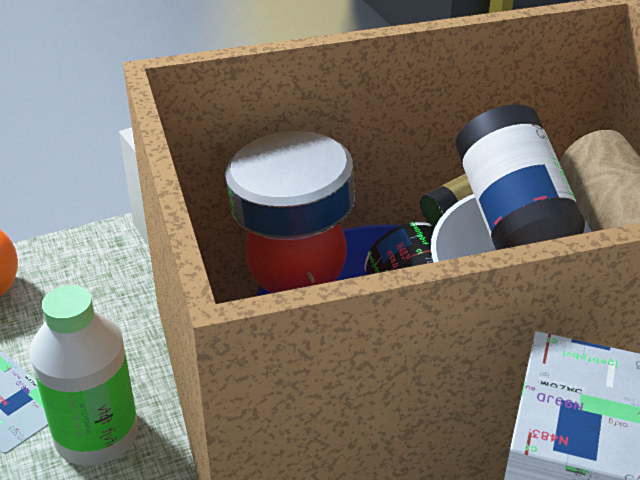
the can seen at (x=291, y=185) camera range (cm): 61
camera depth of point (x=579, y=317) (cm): 51
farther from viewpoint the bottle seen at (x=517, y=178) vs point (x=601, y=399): bottle seen at (x=517, y=178)
